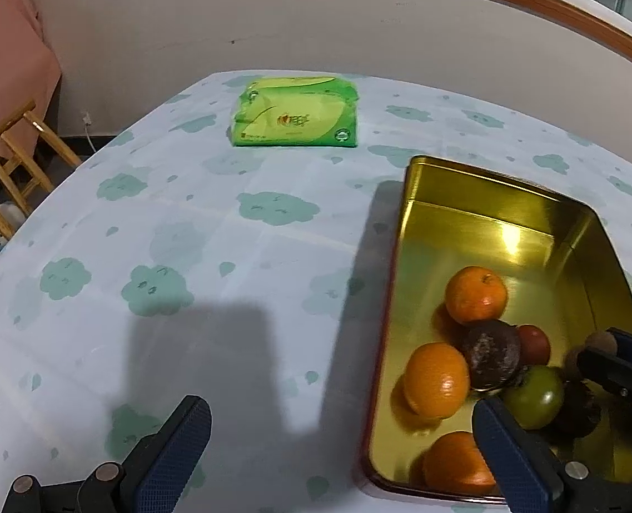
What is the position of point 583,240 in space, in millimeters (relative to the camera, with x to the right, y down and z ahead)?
(236, -23, 238)

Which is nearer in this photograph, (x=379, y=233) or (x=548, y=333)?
(x=548, y=333)

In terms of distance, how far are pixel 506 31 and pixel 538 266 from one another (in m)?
0.857

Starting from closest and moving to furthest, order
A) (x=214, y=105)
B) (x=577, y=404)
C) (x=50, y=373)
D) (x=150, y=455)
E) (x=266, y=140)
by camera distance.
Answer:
(x=150, y=455) → (x=577, y=404) → (x=50, y=373) → (x=266, y=140) → (x=214, y=105)

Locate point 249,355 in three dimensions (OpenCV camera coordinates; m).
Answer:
(-0.040, 0.058, 0.195)

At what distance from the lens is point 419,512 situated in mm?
130

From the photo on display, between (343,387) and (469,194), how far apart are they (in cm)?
19.1

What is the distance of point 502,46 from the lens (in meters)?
0.732

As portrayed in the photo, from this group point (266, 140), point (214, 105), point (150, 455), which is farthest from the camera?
point (214, 105)

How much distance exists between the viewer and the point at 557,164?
375 millimetres

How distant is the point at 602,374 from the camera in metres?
0.125

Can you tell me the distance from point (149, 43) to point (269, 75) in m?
1.044

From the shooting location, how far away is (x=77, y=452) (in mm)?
146

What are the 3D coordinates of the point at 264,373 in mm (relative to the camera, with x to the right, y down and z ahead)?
(-30, 66, 187)

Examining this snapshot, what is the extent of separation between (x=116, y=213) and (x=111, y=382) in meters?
0.179

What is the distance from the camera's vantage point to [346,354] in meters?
0.195

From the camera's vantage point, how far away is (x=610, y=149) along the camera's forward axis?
73.9cm

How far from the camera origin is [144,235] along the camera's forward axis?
0.271m

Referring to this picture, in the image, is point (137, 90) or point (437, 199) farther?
point (137, 90)

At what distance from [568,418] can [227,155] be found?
1.236 feet

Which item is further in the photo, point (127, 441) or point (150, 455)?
point (127, 441)

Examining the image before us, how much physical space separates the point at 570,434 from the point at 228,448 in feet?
0.643

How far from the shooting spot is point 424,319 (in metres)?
0.210
